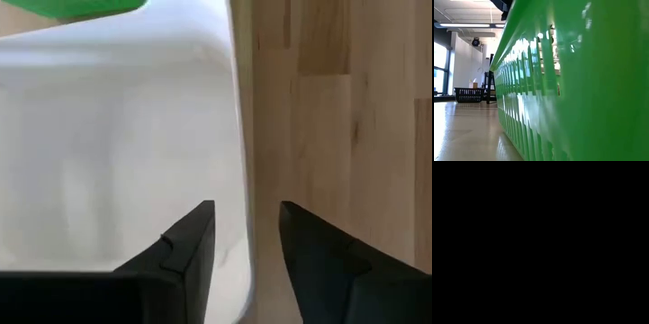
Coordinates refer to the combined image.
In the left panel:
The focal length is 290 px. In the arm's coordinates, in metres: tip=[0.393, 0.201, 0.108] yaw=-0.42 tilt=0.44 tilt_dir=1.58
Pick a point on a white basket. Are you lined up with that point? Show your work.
White basket: pixel (81, 153)
Where the gripper would land: (270, 196)
Error right in the picture ~ -0.133 m
Error up in the picture ~ 0.033 m
Picture right, in the arm's axes = (cos(yaw), sin(yaw)) = (cos(-0.42), sin(-0.42)) = (0.913, -0.408)
Picture up, in the arm's axes = (-sin(yaw), cos(yaw)) = (0.408, 0.913)
Move = error right * picture right + error up * picture up = -0.133 * (0.913, -0.408) + 0.033 * (0.408, 0.913) = (-0.108, 0.084) m
Target = tip + move = (0.393, 0.201) + (-0.108, 0.084) = (0.285, 0.285) m
Distance to move = sqrt((-0.108)**2 + 0.084**2) = 0.137 m
Lined up (within 0.02 m)? 0.137 >= 0.02, so no
